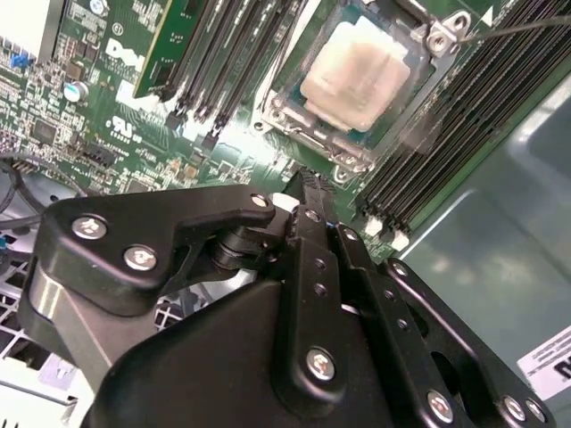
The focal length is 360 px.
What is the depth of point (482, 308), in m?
0.160
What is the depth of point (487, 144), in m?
0.194
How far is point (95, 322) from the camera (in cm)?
6.4
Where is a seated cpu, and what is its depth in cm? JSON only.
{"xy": [357, 76], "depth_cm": 17.1}
